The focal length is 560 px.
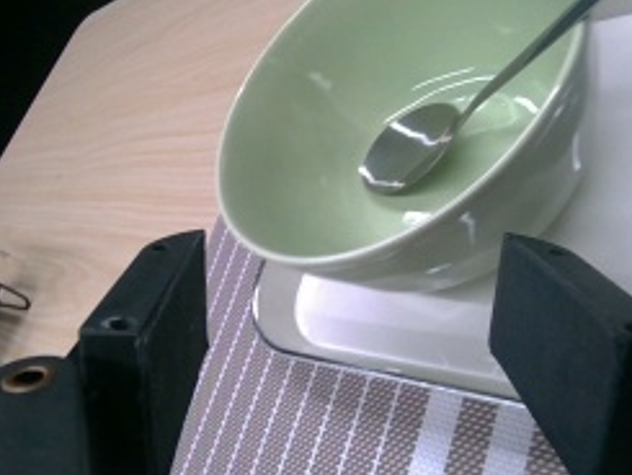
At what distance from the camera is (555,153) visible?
13.2 centimetres

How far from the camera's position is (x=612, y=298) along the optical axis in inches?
2.99

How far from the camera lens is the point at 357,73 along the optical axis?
0.704ft

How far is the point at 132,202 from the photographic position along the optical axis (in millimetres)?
382

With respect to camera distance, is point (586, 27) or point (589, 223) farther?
point (589, 223)

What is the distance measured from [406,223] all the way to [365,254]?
0.074 meters

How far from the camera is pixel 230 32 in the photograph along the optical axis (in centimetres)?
41.1

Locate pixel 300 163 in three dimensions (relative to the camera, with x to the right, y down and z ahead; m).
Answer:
(-0.006, -0.028, 0.212)

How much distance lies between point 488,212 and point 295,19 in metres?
0.115

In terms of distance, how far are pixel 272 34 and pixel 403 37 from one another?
0.597ft

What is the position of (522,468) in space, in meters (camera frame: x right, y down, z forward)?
(0.056, 0.063, 0.155)

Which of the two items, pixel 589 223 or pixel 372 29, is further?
pixel 372 29

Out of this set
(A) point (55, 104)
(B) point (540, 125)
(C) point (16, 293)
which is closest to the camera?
(B) point (540, 125)

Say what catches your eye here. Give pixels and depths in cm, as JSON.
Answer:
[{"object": "bowl wall", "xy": [339, 109], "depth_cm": 21.8}]

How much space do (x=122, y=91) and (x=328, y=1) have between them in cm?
35.4

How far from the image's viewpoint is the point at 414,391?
0.186 m

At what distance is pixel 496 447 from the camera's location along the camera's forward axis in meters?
0.162

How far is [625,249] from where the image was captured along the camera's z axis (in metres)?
0.163
